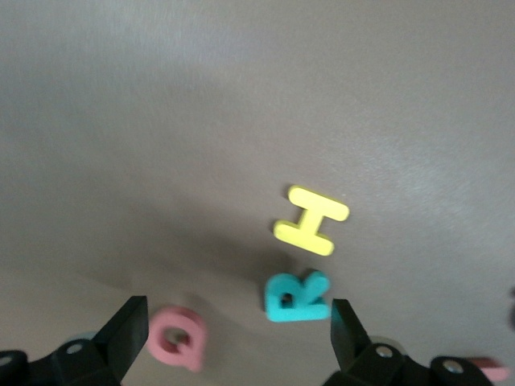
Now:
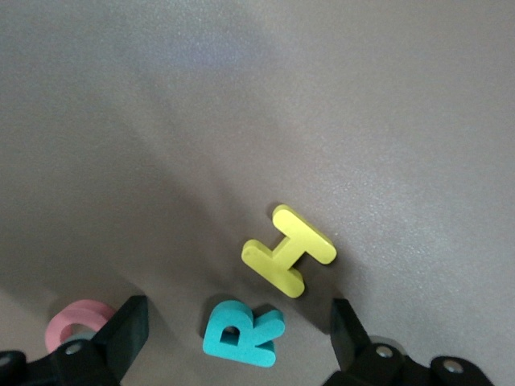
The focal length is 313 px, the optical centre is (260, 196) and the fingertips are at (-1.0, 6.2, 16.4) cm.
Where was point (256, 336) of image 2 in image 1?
[308, 295]
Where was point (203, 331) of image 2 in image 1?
[264, 304]
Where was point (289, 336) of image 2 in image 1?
[334, 288]
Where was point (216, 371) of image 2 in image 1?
[285, 334]
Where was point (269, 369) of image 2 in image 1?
[326, 320]
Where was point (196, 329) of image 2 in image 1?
[258, 304]
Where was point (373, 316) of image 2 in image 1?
[397, 251]
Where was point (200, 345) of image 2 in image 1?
[266, 316]
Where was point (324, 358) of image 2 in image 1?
[371, 299]
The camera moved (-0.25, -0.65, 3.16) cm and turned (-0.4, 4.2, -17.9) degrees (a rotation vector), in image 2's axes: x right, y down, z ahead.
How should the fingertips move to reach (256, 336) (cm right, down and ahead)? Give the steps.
Same point in image 1: (308, 295)
Lens distortion: small
Corrected for the turn = (308, 295) rotated by (0.4, -4.2, 17.9) degrees = (253, 299)
Disparity in y = 299 - 336 = -37 px
Pixels from centre = 299 - 196 = 103 px
Depth = (focal length · move down - pixels from centre · move ahead) / disparity = (313 · (-0.65) - 103 · 3.16) / (-37) = (-203.45 - 325.48) / (-37) = -528.93 / (-37) = 14.3 cm
Right of the camera = (x - centre x) · depth / focal length = (256 - 260) · 14.3 / 313 = -0.2 cm
Down from the camera = (y - centre y) · depth / focal length = (336 - 196) · 14.3 / 313 = 6.4 cm
Offset = (right, down, depth) - fingertips = (-0.2, 6.4, 14.3) - (-1.0, 6.2, 16.4) = (0.8, 0.2, -2.1) cm
If I closed now, would that point be between the fingertips? yes
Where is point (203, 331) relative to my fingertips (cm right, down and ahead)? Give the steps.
Same point in image 1: (264, 304)
Lens distortion: small
Corrected for the turn = (264, 304) rotated by (0.4, -4.2, 17.9) degrees = (208, 295)
Disparity in y = 295 - 331 = -36 px
Pixels from centre = 295 - 196 = 99 px
Depth = (focal length · move down - pixels from centre · move ahead) / disparity = (313 · (-0.65) - 99 · 3.16) / (-36) = (-203.45 - 312.84) / (-36) = -516.29 / (-36) = 14.3 cm
Right of the camera = (x - centre x) · depth / focal length = (203 - 260) · 14.3 / 313 = -2.6 cm
Down from the camera = (y - centre y) · depth / focal length = (331 - 196) · 14.3 / 313 = 6.2 cm
Offset = (right, down, depth) - fingertips = (-2.6, 6.2, 14.3) - (-1.0, 6.2, 16.4) = (-1.6, 0.0, -2.1) cm
If I closed now, would that point be between the fingertips? yes
